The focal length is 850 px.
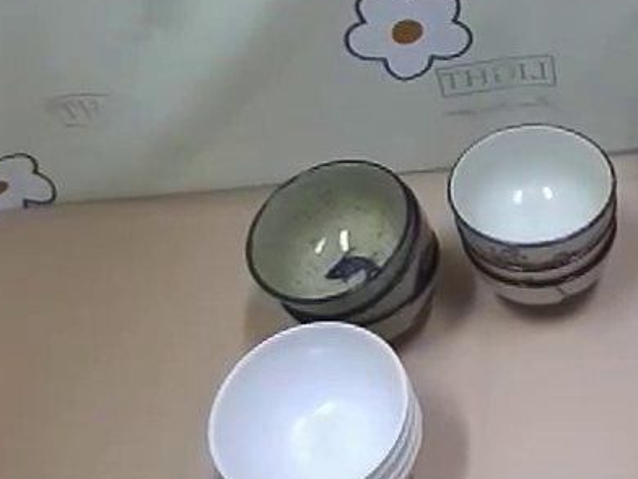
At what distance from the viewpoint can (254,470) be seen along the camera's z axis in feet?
1.703

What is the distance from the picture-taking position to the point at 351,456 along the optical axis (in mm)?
510

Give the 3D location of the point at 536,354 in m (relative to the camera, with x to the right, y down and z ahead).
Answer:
(0.153, 0.085, 0.612)

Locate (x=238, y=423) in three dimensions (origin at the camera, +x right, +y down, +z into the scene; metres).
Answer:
(-0.043, 0.105, 0.529)

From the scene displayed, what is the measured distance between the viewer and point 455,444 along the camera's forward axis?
584mm

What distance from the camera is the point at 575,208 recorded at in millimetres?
582

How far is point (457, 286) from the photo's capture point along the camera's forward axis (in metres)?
0.663

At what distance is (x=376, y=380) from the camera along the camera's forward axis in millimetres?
517

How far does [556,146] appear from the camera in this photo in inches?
23.23

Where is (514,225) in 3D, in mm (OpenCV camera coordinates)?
(133, -10, 593)

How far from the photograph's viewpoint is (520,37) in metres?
0.624

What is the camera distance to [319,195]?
65.2 cm
